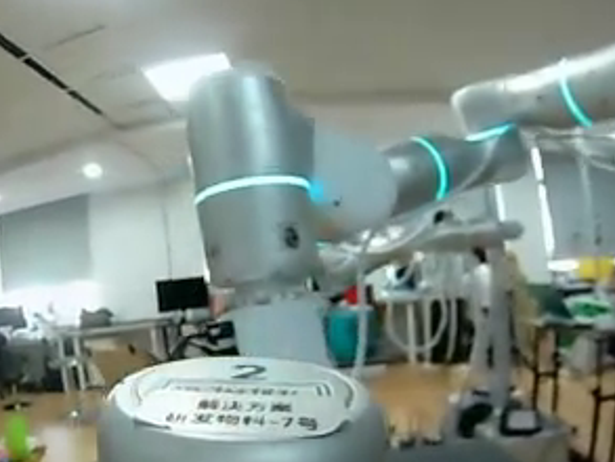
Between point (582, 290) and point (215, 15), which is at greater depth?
Point (582, 290), I'd say.
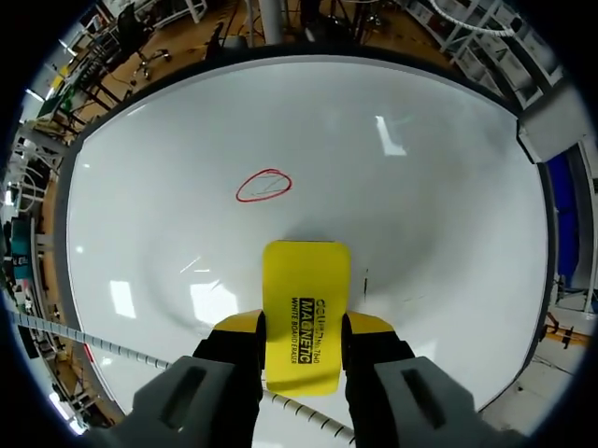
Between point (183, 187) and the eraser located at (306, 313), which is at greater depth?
Point (183, 187), I'd say.
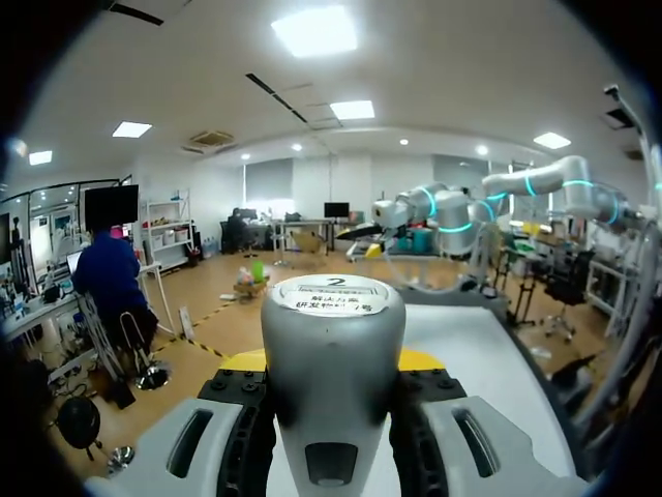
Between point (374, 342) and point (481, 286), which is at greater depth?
Point (481, 286), I'd say.
